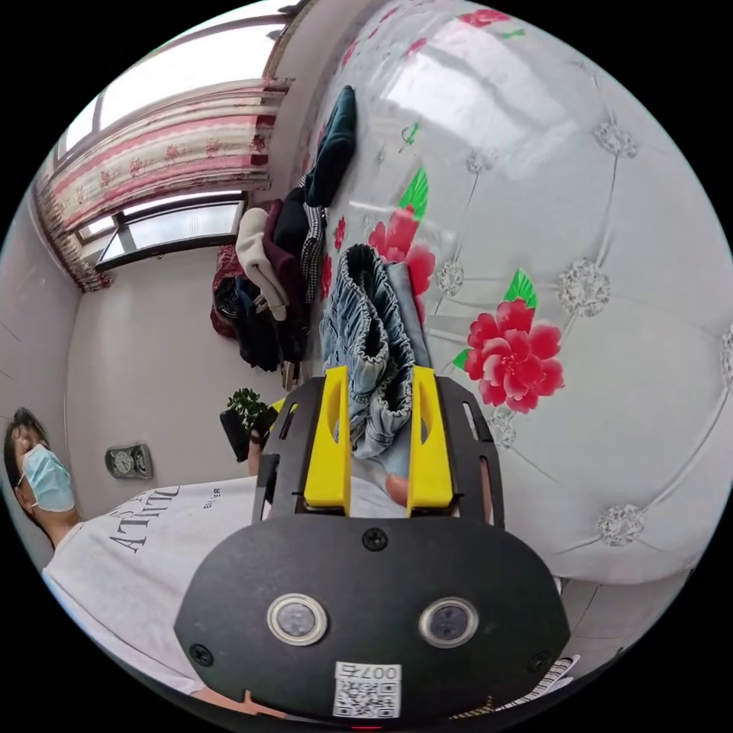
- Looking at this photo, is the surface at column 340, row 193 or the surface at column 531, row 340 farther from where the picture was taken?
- the surface at column 340, row 193
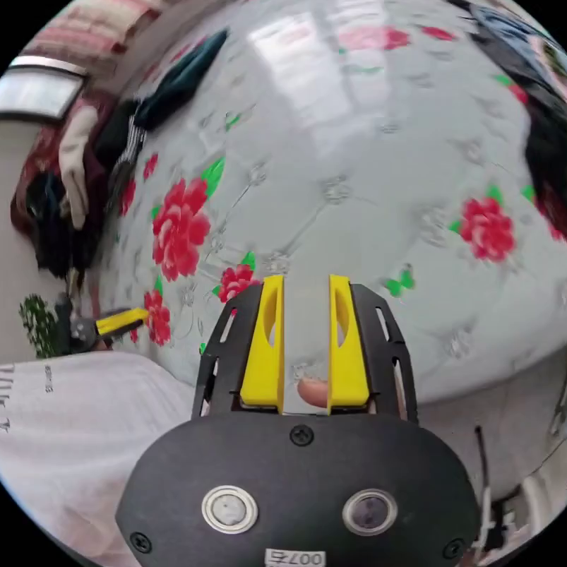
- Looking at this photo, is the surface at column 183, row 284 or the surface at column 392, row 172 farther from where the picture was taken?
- the surface at column 183, row 284
